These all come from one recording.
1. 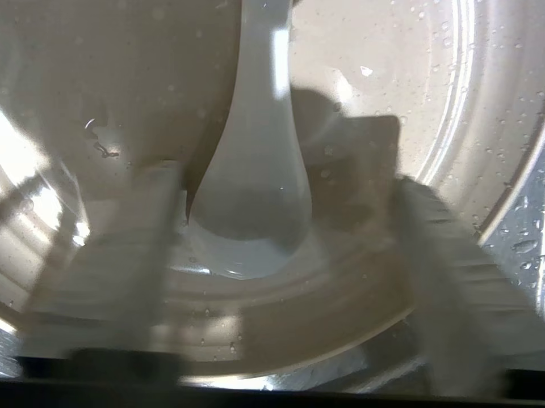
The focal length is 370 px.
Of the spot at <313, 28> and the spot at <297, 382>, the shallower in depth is the spot at <313, 28>.
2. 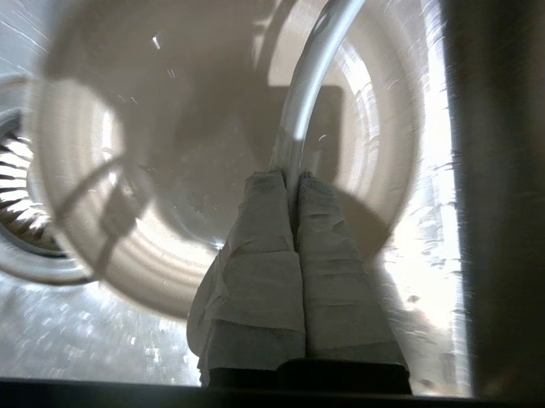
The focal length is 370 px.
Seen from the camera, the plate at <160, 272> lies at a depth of 222mm.
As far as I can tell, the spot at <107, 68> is 189mm from the camera.
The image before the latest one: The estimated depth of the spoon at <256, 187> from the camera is 131mm.
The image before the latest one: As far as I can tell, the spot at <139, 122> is 122mm from the camera.
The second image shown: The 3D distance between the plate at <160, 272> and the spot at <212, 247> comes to 35mm.
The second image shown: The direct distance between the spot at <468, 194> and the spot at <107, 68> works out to 238mm.
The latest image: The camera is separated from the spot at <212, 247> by 231mm.
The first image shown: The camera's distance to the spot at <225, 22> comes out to 116mm.
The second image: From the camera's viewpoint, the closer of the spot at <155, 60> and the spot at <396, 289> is the spot at <155, 60>.
